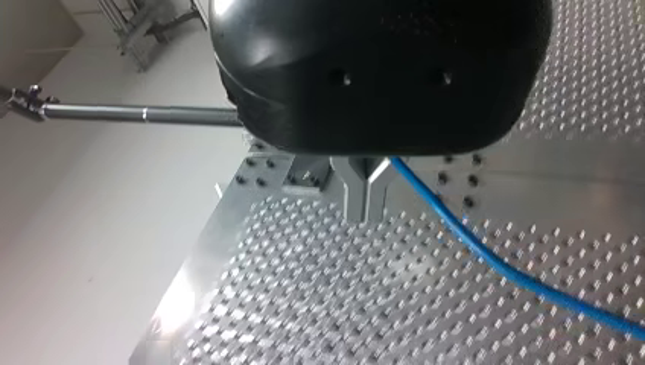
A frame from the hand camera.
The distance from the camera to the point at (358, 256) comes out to 452 mm.
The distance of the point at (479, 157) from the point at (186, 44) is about 2165 mm.
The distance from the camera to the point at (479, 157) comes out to 493 mm.
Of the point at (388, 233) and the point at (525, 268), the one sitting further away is the point at (388, 233).
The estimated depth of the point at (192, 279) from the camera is 489 mm.
